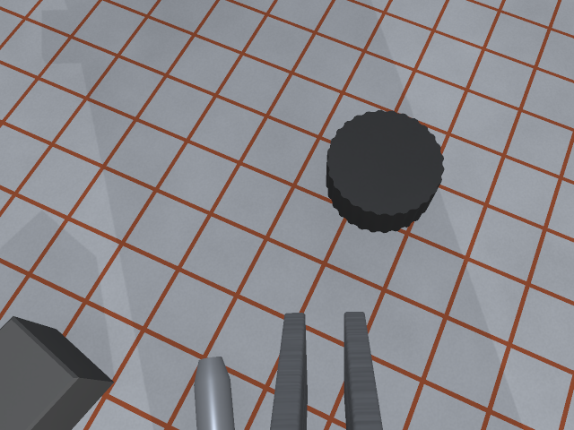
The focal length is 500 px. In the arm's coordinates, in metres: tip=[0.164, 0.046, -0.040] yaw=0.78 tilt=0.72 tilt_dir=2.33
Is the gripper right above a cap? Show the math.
Cap: at (383, 170)
Where the gripper would land, going straight down: (323, 368)
Gap right in the picture ≈ 0.021 m
Gap up in the picture ≈ 0.062 m
Picture right, in the arm's axes = (cos(yaw), sin(yaw)) = (cos(0.78), sin(0.78)) = (0.711, 0.703)
Picture up, in the arm's axes = (-sin(yaw), cos(yaw)) = (-0.703, 0.711)
Move = gap right × picture right + gap up × picture up = 0.021 × (0.711, 0.703) + 0.062 × (-0.703, 0.711) = (-0.029, 0.059) m
Target = tip + move = (0.164, 0.046) + (-0.029, 0.059) = (0.135, 0.105) m
Distance to move = √((-0.029)² + 0.059²) = 0.066 m
Lined up (within 0.02 m)? 0.066 ≥ 0.02, so no
